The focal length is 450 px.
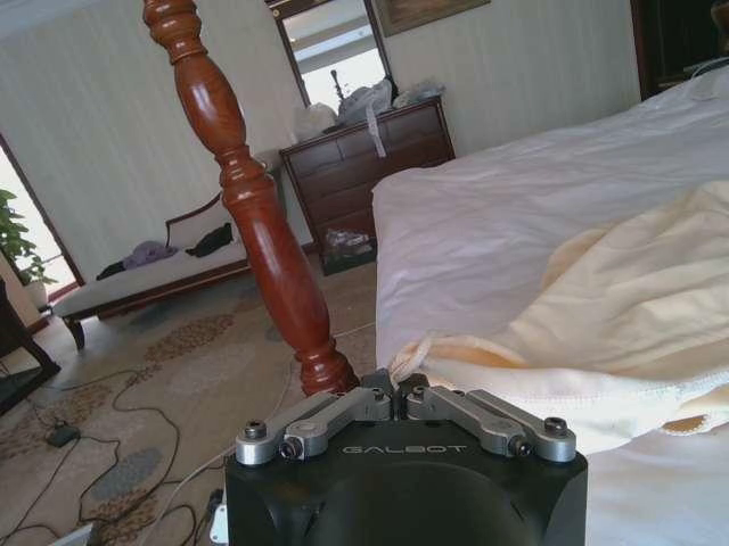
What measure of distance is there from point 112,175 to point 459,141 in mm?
2872

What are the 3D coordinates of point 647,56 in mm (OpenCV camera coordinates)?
(2078, -1658, 3296)

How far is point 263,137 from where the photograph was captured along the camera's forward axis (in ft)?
11.784

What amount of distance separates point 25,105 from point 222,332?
263.3 cm

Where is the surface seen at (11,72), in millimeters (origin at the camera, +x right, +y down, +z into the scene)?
(-2741, -1603, 3435)

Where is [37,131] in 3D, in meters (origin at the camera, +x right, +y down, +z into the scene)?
(-2.659, -1.196, 3.577)

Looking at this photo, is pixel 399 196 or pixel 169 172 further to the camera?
pixel 169 172

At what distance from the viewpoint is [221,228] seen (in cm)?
330.4

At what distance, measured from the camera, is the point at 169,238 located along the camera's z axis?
375.0 cm

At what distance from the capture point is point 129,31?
10.969ft

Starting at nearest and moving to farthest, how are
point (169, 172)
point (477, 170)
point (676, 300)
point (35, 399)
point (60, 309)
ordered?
point (676, 300) < point (477, 170) < point (35, 399) < point (60, 309) < point (169, 172)

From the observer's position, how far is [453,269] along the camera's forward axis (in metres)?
0.673

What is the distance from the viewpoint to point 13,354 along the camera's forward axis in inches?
152.93

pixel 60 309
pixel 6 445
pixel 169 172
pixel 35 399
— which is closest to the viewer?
pixel 6 445

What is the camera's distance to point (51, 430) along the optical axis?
2151mm

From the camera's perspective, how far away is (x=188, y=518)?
1.277m

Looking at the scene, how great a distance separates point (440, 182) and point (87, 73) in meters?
3.419

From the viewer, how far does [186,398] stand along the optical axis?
78.89 inches

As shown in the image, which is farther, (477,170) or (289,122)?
(289,122)

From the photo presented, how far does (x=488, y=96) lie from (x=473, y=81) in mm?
164

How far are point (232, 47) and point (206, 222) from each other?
1357mm

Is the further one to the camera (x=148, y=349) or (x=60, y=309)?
(x=60, y=309)

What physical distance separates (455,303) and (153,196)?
12.411 ft
